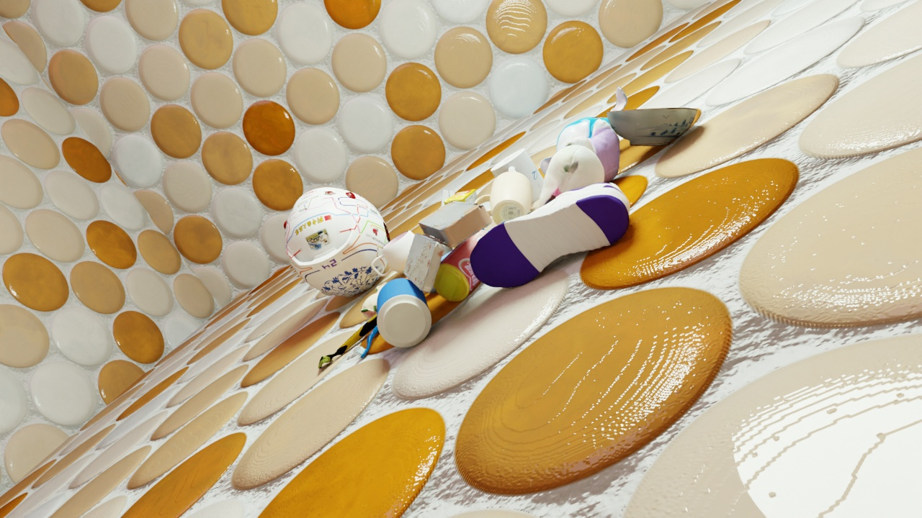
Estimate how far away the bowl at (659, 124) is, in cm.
110.8
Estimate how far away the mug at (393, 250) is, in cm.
146.4
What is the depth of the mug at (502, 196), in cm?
125.5
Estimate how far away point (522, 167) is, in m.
1.311
